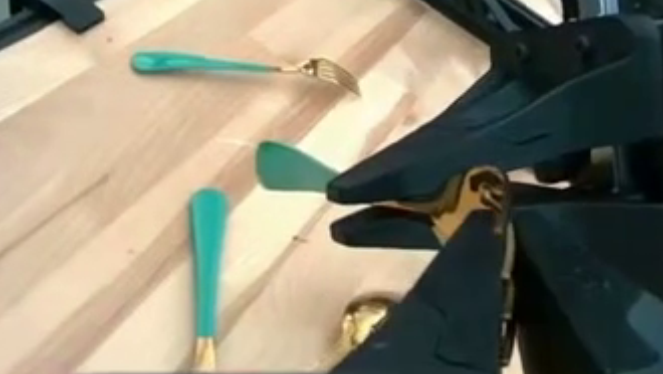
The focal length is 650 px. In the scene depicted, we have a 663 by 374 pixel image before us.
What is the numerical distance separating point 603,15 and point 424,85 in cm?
41.6

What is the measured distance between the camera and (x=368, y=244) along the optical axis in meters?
0.157

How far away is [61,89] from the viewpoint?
453 millimetres

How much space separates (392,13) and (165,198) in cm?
31.1

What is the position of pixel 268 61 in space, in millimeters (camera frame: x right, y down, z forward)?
(-49, -102, 533)

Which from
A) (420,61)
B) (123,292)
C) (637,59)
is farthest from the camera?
(420,61)

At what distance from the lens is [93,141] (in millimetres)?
438

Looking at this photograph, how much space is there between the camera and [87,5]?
0.498 m

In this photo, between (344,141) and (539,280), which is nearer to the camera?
(539,280)

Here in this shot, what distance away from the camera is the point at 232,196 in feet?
1.463

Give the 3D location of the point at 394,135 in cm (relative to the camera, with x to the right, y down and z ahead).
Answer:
(5.3, -4.2, 52.8)

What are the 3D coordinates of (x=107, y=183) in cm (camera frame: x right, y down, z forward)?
(-13.4, -0.3, 42.3)

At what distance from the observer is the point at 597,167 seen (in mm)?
168

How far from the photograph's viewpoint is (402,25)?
0.623 m

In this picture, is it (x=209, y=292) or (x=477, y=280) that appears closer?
(x=477, y=280)

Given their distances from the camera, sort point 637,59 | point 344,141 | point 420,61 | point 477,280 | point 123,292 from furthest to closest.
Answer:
point 420,61, point 344,141, point 123,292, point 637,59, point 477,280

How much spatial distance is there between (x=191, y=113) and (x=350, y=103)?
0.128m

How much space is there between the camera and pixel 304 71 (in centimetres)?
53.5

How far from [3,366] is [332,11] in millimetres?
385

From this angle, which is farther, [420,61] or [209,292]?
[420,61]

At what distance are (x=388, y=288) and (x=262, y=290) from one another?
8.4 centimetres

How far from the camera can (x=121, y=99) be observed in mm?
463
